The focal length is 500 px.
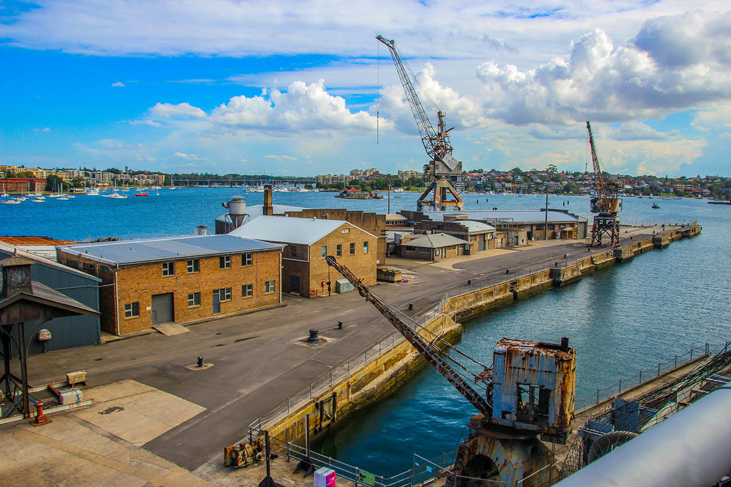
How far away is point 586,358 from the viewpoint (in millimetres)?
33812

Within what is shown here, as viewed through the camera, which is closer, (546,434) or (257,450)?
(546,434)

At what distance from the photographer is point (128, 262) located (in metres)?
28.6

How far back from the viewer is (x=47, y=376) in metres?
22.3

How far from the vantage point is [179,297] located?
31.2 meters

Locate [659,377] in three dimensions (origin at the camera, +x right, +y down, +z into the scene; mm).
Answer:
(14566, 6627, 24938)

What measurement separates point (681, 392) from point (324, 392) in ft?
45.8

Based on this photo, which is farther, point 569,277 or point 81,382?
point 569,277

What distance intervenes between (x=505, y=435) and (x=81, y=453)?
43.5 feet

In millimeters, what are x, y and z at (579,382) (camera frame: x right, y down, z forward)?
(12573, 8173, 29547)

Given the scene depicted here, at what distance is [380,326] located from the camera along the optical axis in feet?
105

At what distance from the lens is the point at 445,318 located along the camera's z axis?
37125 millimetres

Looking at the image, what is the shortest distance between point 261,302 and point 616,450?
33.7 m

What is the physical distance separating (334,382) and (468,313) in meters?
22.3

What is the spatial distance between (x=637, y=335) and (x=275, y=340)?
2912 centimetres

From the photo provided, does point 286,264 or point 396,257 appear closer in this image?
point 286,264

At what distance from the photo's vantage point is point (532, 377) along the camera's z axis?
13.6m

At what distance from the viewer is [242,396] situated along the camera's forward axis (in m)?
21.0

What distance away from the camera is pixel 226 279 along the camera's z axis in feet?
111

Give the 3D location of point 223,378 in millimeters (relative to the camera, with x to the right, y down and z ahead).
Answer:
(-6461, 6155, 22953)

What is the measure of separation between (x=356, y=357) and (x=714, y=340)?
29775 millimetres

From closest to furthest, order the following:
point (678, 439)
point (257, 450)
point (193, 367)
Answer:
point (678, 439)
point (257, 450)
point (193, 367)

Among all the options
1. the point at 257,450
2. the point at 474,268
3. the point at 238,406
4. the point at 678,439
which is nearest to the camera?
the point at 678,439
